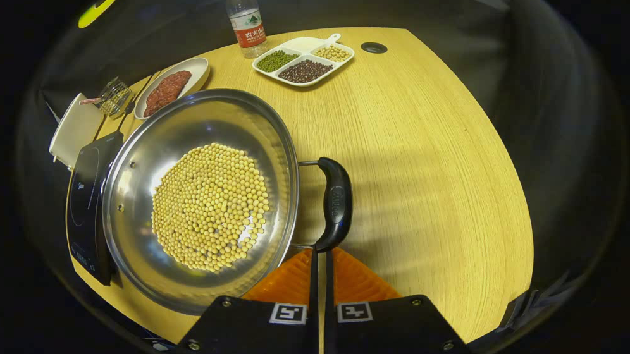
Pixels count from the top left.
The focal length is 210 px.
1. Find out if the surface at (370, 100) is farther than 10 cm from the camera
yes
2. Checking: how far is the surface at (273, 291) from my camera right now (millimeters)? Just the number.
87
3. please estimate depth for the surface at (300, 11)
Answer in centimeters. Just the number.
33.5
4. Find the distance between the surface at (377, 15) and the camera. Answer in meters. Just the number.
0.339
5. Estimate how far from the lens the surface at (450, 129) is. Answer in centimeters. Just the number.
22.4
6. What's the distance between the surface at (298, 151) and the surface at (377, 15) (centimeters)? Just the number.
47.8
